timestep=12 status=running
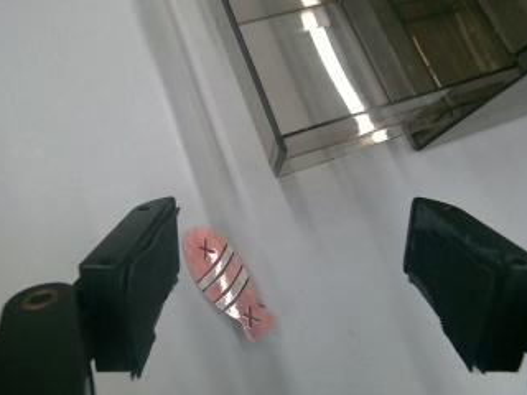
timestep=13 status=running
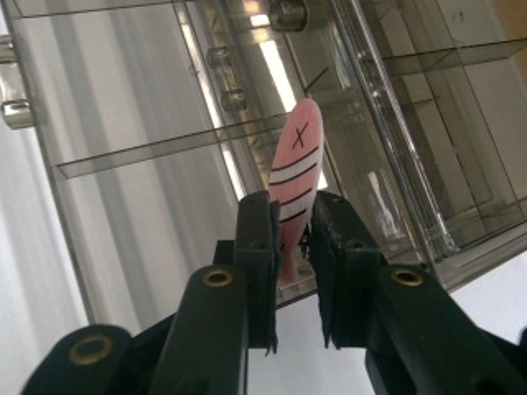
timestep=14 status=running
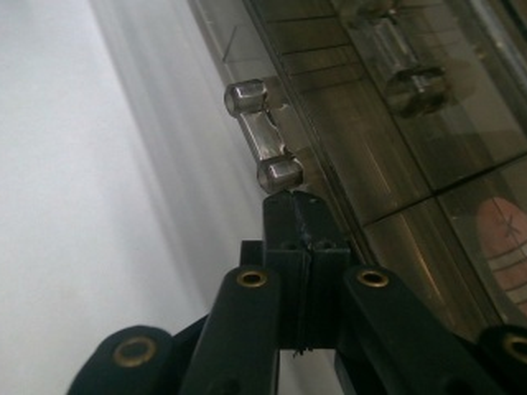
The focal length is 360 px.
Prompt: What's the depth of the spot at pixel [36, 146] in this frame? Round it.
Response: Approx. 13 cm

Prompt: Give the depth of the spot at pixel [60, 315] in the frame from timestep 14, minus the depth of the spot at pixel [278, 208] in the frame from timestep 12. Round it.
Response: -6 cm

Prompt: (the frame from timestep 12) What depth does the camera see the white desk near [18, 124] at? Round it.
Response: Approx. 17 cm

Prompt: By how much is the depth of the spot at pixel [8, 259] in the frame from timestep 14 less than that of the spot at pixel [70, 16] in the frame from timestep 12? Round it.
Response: 7 cm

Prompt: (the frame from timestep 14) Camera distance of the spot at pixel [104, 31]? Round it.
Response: Approx. 16 cm

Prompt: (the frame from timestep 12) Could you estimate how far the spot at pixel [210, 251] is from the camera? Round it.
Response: Approx. 16 cm

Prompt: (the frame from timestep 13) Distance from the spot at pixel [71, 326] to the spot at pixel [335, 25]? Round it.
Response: Approx. 16 cm

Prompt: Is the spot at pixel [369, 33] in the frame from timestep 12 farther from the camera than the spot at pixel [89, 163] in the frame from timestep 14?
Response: Yep

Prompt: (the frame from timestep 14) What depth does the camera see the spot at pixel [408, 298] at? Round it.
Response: Approx. 6 cm

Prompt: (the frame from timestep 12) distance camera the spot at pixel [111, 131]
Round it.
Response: Approx. 18 cm

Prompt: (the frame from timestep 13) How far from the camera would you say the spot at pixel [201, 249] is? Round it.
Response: Approx. 18 cm

